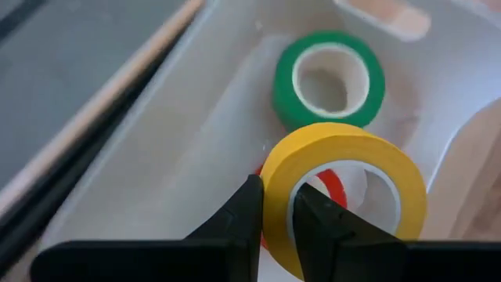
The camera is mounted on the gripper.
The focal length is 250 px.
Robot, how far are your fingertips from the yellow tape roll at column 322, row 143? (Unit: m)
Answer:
0.031 m
